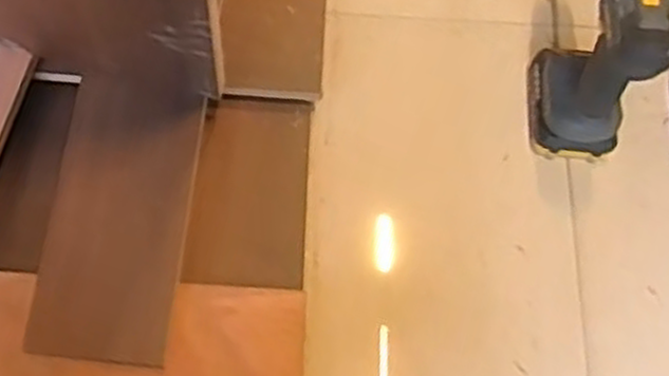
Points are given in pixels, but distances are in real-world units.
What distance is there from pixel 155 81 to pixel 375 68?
24.5cm

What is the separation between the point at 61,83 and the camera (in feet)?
2.66

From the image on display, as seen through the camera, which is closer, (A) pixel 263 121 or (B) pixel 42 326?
(B) pixel 42 326

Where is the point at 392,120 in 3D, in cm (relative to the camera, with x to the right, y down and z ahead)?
(5.9, -7.1, 85.3)

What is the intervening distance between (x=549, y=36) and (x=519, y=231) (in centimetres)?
23.1

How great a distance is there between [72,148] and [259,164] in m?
0.18

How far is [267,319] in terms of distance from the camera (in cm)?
73.7

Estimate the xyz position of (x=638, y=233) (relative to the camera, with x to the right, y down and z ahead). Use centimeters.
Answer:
(29.8, 4.2, 83.7)

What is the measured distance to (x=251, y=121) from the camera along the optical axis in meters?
0.82

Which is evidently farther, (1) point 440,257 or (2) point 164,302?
(1) point 440,257

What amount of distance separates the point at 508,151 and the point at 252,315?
0.32 meters

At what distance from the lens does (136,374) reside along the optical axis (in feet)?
2.33

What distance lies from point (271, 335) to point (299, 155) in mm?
186

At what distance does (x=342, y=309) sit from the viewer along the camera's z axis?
78.6cm

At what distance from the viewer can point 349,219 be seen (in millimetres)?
811

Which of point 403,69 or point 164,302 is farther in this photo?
point 403,69

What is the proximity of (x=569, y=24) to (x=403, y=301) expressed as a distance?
1.203 feet

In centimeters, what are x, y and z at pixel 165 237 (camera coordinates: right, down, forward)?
(-15.5, 4.4, 74.1)

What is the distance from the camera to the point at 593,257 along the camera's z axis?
32.45 inches

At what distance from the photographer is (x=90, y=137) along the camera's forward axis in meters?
0.75

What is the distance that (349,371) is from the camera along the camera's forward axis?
770 mm

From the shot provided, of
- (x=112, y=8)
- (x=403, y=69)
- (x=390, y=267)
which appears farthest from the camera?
(x=403, y=69)

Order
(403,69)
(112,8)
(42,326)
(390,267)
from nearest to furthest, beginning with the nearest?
(112,8) < (42,326) < (390,267) < (403,69)
